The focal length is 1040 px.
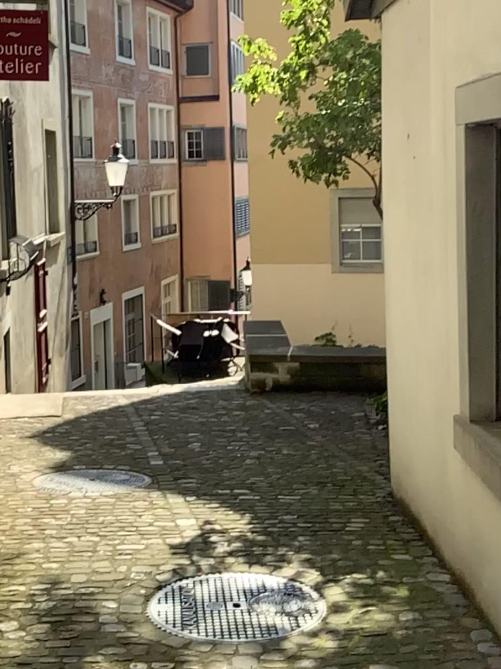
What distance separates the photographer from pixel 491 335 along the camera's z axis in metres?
4.26

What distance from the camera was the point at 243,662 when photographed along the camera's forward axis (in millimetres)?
3696

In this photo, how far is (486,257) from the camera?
422cm

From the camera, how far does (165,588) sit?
4459 mm

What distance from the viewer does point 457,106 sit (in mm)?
3989

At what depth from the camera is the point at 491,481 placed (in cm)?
383

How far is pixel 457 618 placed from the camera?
4078 millimetres
